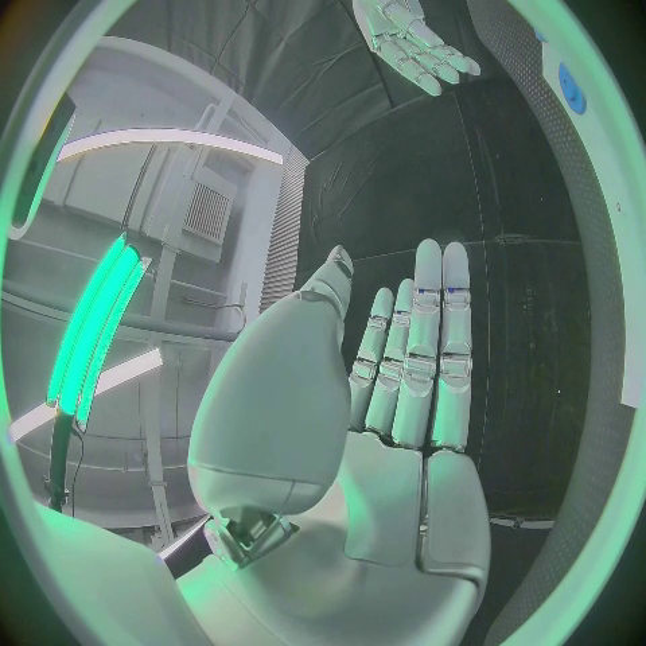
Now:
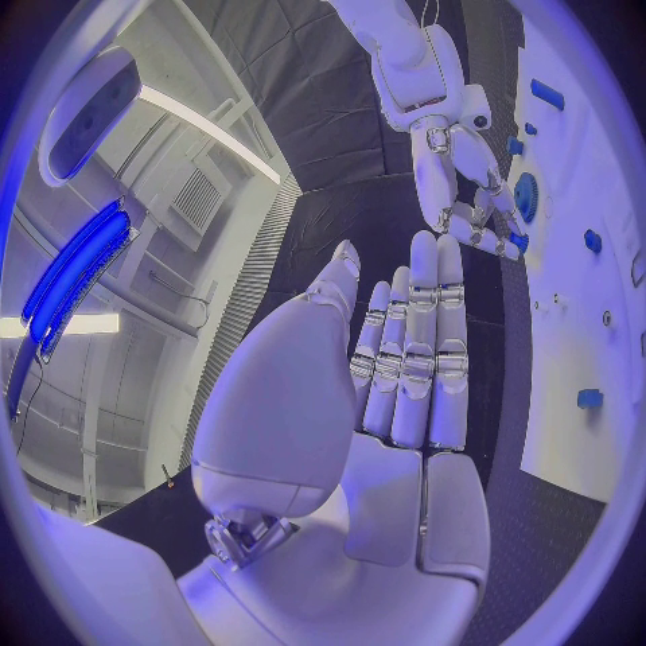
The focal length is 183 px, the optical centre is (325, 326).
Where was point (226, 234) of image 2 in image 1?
[244, 233]
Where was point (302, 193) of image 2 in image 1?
[308, 161]
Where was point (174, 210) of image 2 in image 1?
[188, 232]
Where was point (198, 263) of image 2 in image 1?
[224, 271]
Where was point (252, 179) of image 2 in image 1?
[254, 171]
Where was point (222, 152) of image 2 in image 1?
[218, 157]
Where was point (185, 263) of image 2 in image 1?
[211, 276]
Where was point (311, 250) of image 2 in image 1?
[334, 215]
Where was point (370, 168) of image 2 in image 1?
[375, 108]
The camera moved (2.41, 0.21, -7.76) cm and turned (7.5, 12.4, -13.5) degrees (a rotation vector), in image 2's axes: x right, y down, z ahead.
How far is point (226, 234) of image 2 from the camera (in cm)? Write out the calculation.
In image 1: (244, 233)
Lens distortion: too large to triangulate
Depth: about 182.8 cm
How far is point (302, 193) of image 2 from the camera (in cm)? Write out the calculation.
In image 1: (308, 161)
Lens distortion: too large to triangulate
Depth: about 137.8 cm
